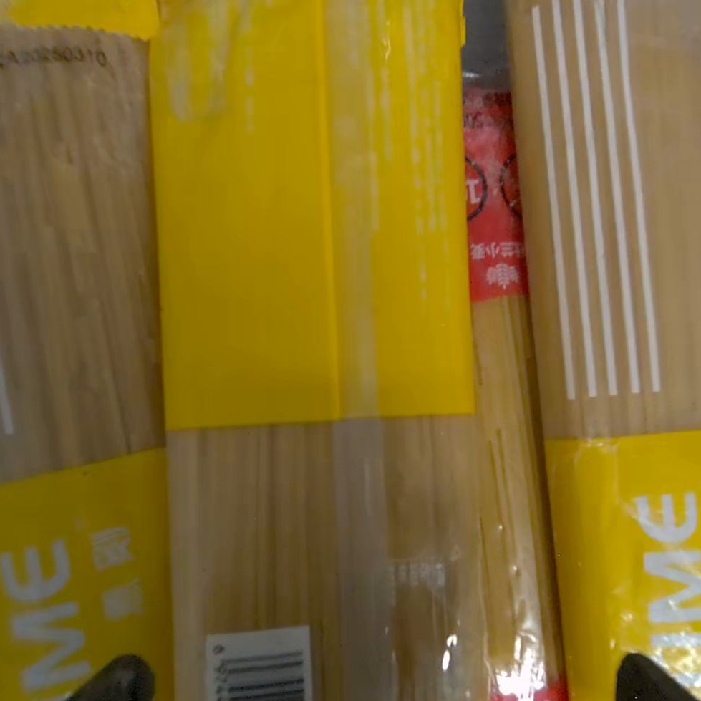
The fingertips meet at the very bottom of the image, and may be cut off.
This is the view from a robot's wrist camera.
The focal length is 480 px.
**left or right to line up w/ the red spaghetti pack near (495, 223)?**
right

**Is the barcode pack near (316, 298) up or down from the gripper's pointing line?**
up

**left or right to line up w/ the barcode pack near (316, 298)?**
left

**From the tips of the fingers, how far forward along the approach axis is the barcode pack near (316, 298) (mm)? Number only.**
50

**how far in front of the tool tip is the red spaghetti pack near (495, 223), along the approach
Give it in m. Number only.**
0.08

